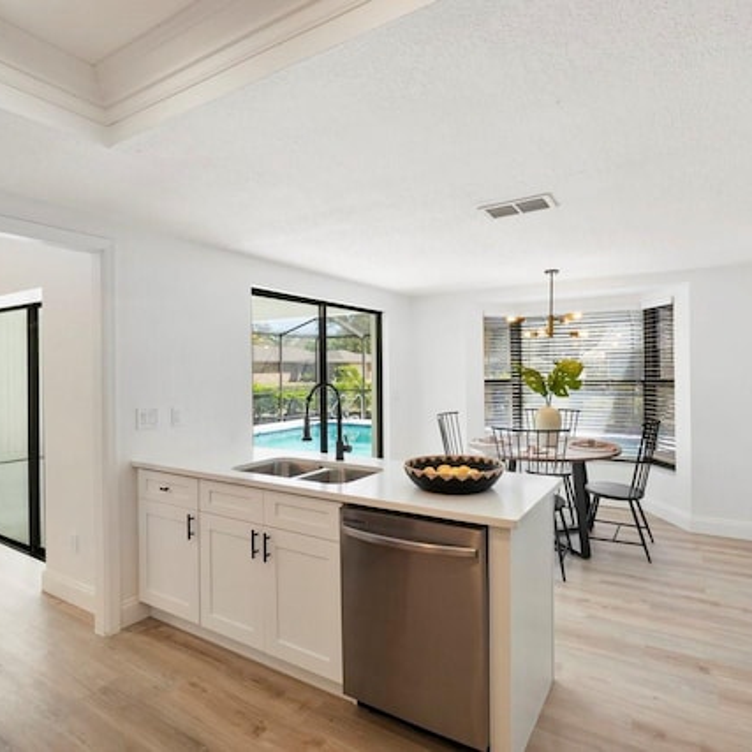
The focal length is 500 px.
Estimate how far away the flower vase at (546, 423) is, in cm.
403.1
